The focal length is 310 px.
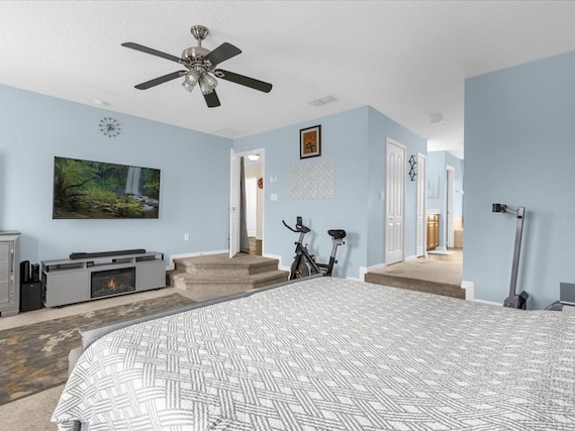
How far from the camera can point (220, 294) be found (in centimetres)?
433

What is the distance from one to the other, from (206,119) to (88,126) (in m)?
1.64

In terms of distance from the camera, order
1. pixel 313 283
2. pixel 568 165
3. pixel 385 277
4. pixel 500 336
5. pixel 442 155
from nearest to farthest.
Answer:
pixel 500 336
pixel 313 283
pixel 568 165
pixel 385 277
pixel 442 155

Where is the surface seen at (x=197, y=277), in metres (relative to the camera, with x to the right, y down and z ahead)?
(-1.33, 0.91, 4.48)

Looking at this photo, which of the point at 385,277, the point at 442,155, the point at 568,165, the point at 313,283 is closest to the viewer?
the point at 313,283

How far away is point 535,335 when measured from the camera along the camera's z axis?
1.18 meters

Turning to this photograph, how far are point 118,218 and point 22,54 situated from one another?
7.37 ft

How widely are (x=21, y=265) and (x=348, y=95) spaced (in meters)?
4.37

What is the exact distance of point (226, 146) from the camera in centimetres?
591

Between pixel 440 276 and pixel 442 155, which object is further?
pixel 442 155

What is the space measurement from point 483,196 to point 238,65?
292 cm

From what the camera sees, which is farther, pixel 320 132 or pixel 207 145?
pixel 207 145

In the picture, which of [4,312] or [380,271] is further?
[380,271]

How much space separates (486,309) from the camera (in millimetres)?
1571

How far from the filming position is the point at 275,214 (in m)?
5.36

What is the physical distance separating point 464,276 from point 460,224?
562cm

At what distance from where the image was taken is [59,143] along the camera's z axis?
3950 mm

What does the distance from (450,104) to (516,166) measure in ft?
4.64

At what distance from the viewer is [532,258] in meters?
3.06

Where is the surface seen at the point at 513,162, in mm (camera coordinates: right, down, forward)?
(2306, -546, 3173)

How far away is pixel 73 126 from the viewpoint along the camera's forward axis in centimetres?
407

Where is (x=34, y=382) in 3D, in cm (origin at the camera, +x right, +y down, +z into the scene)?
(-170, 112, 202)

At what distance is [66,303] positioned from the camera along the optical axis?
3613mm
